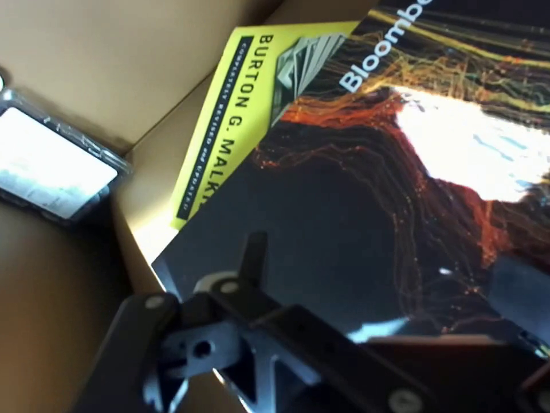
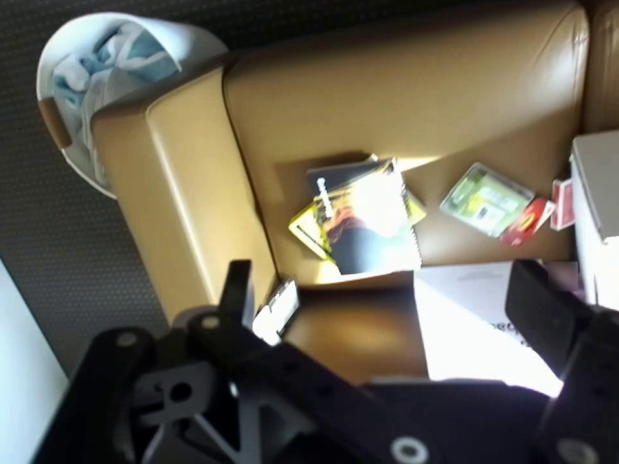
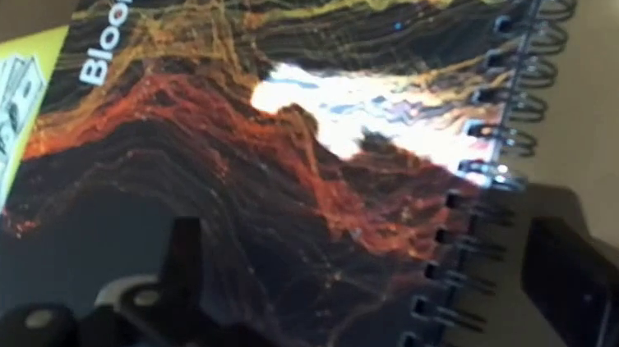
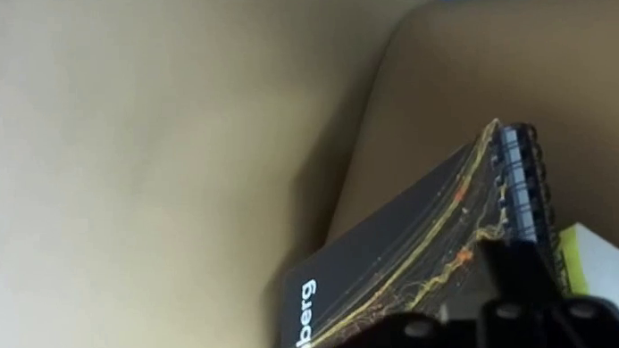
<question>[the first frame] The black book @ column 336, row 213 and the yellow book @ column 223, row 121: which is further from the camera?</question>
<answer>yellow book</answer>
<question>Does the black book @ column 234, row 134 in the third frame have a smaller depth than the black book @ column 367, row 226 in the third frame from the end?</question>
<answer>Yes</answer>
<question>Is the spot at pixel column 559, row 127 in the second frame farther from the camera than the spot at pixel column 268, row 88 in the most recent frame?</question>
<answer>Yes</answer>
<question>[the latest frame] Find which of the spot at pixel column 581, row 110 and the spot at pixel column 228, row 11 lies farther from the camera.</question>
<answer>spot at pixel column 228, row 11</answer>
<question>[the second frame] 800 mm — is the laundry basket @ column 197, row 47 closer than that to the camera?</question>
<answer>No</answer>
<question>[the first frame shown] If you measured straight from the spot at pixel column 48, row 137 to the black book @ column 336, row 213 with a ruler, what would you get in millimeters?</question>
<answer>268</answer>
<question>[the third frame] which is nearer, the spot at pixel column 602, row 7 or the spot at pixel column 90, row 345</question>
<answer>spot at pixel column 90, row 345</answer>
